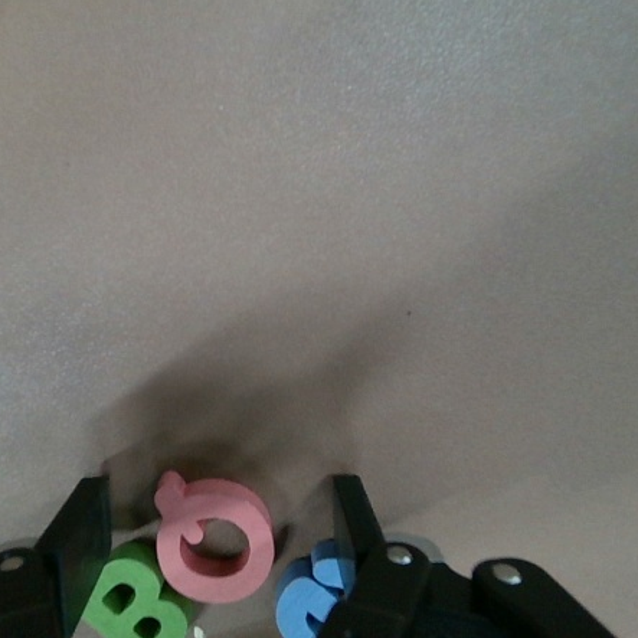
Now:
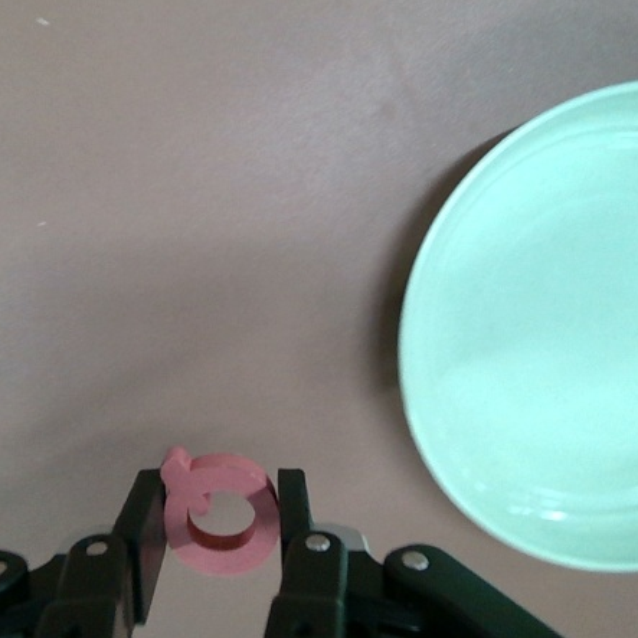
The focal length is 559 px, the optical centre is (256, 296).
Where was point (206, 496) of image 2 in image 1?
moved
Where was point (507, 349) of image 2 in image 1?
out of view
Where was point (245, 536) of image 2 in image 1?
moved
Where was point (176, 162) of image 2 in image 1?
out of view
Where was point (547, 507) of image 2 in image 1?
out of view
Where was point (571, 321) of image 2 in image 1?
out of view
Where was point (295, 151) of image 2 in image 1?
out of view
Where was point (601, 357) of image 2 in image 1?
out of view
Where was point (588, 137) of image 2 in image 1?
out of view
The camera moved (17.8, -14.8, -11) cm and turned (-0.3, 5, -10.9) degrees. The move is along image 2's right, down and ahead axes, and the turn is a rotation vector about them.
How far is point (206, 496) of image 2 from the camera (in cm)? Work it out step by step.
Match in image 1: it moved, so can't triangulate
Estimated depth ≈ 15.1 cm
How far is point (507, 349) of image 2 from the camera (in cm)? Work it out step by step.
Match in image 1: out of view, so can't triangulate
Estimated depth ≈ 24.1 cm
